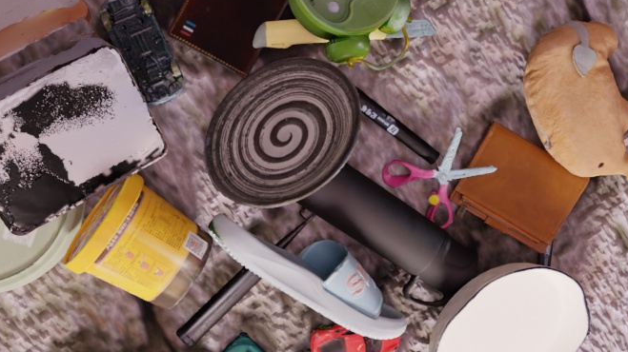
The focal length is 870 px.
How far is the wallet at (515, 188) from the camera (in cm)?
100.8
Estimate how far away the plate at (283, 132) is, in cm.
91.3
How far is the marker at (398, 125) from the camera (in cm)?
98.0
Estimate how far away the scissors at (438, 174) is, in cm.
98.0
